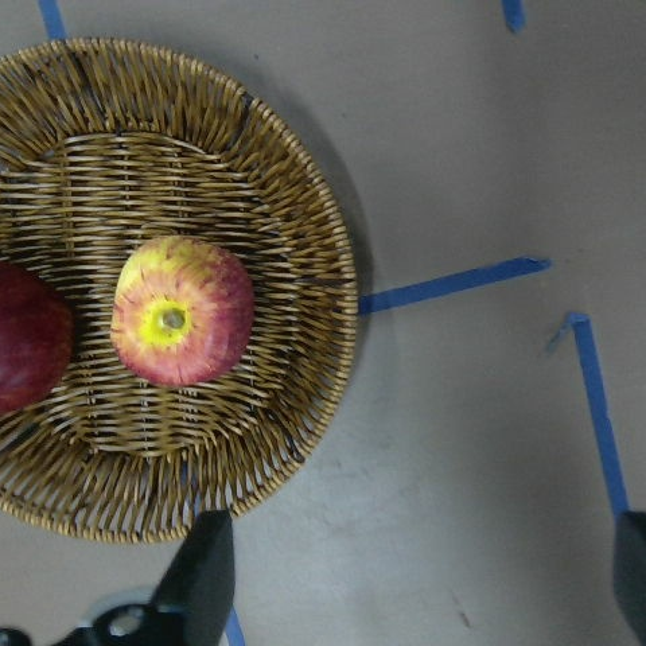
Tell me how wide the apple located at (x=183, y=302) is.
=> 6.1cm
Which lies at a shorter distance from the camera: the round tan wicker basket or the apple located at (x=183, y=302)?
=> The apple
